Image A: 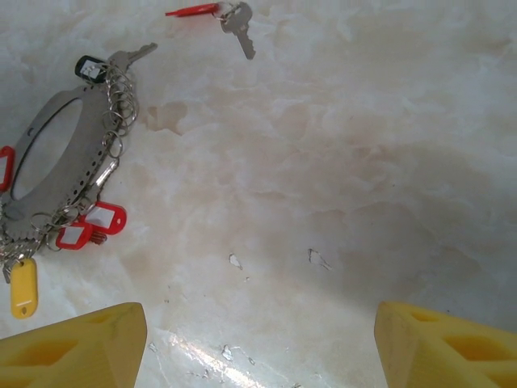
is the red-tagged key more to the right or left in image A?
left

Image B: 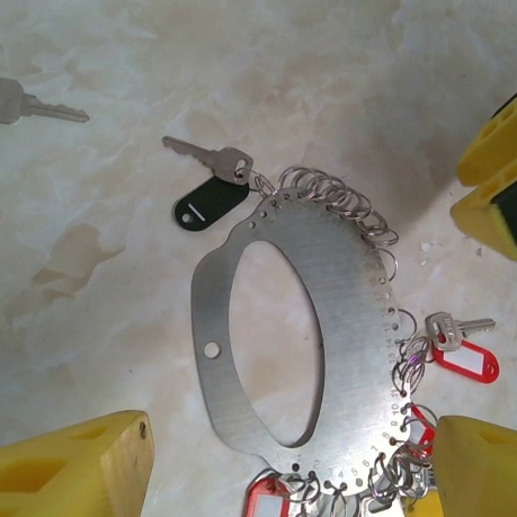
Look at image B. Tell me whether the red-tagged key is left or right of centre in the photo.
right

